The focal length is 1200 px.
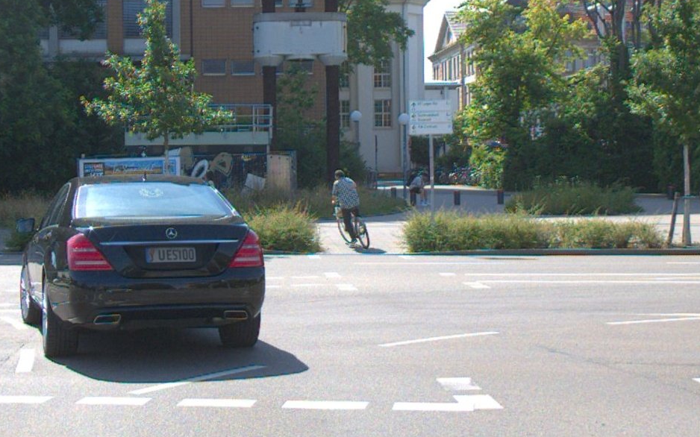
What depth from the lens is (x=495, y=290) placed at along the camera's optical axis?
55.4 ft

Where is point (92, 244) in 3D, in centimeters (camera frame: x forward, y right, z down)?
(932, -201, 20)

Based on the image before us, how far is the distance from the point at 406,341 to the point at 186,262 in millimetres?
2483

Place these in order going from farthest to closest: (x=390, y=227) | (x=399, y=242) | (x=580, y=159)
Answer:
(x=580, y=159)
(x=390, y=227)
(x=399, y=242)

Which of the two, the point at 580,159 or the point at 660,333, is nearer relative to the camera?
the point at 660,333

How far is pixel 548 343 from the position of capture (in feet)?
35.3

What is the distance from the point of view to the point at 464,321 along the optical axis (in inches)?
500

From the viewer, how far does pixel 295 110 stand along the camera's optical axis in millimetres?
55001

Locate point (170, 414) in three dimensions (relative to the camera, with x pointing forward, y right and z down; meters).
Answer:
(7.67, -1.14, 1.18)

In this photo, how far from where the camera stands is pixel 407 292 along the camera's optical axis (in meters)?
16.8

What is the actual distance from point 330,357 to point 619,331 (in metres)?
3.20

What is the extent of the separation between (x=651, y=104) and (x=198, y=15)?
42445mm

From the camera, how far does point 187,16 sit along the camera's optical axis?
66233 mm

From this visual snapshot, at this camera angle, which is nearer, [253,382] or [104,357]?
[253,382]

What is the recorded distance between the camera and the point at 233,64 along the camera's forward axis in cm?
6668

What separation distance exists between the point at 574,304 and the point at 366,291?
337 centimetres

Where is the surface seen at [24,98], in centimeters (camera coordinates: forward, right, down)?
(4019, -1105, -385)

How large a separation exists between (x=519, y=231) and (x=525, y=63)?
3769 cm

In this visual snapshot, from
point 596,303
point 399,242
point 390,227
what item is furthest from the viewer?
point 390,227

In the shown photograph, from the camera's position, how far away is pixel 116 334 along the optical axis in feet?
31.9

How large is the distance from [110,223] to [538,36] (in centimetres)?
6081

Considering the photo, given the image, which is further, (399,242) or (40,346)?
(399,242)

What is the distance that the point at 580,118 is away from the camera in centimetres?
5947
